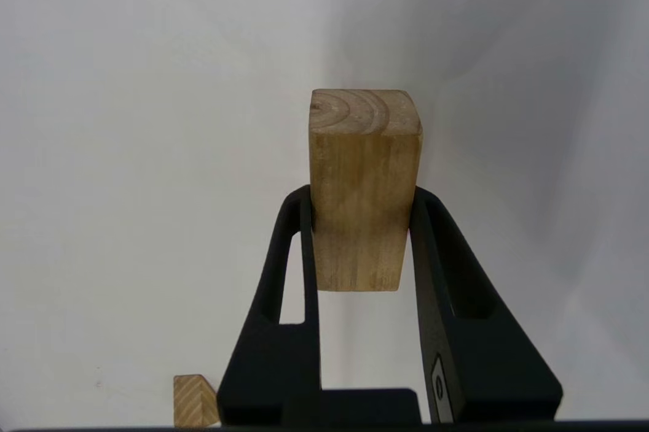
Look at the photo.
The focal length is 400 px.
Told to pick the object farther left in the photo, which should the robot choose: the small triangular block at x=195, y=399 or the arched block at x=362, y=150?
the small triangular block
Is it true that the arched block at x=362, y=150 is closer to the camera than the small triangular block at x=195, y=399?
yes
Judging sizes from this photo as if everything were the same distance away, would you overestimate or underestimate the size of the small triangular block at x=195, y=399 relative to the arched block at x=362, y=150?
underestimate
Sweeping a ruler's edge top-to-bottom across the picture, which object does it meet first, the small triangular block at x=195, y=399 or the arched block at x=362, y=150?
the arched block
In standard image coordinates, where y grows downward, which of the arched block at x=362, y=150 or the small triangular block at x=195, y=399 has the smaller y value?
the arched block
